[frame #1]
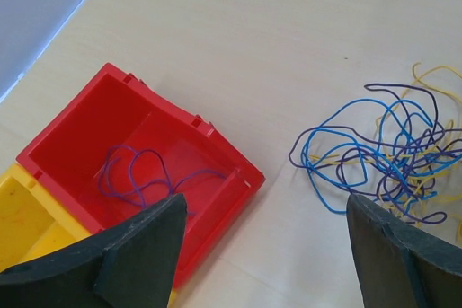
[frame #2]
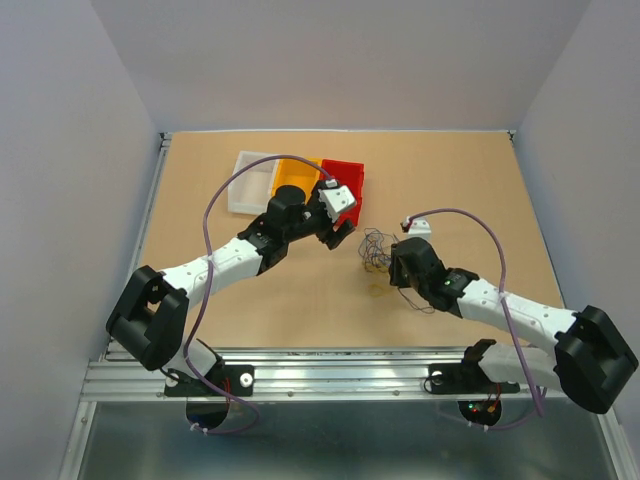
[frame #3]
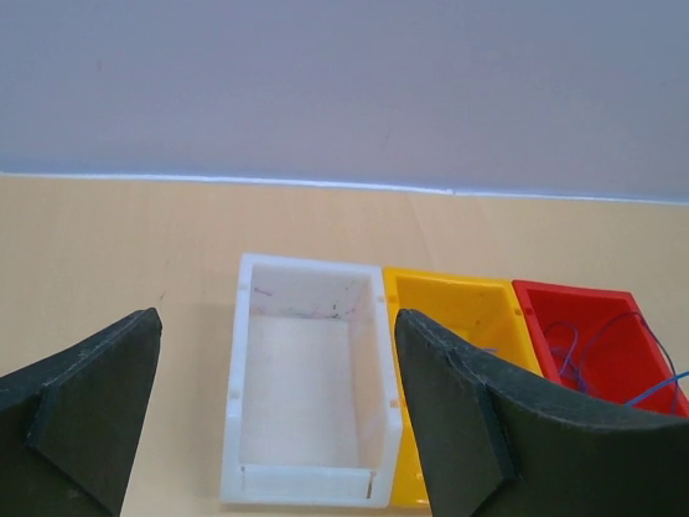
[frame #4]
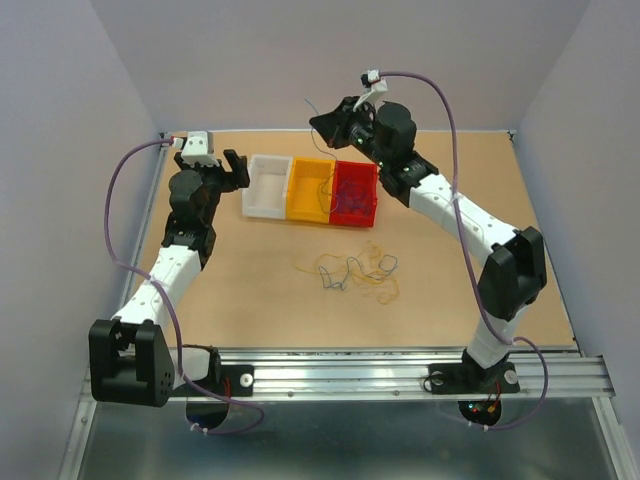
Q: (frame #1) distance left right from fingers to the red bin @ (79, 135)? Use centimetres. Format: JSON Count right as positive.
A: {"right_cm": -18.6}
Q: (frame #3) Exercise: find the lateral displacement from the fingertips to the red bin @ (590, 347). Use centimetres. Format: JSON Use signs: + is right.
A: {"right_cm": 29.3}
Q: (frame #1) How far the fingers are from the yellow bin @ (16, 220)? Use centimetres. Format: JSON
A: {"estimate_cm": 29.9}
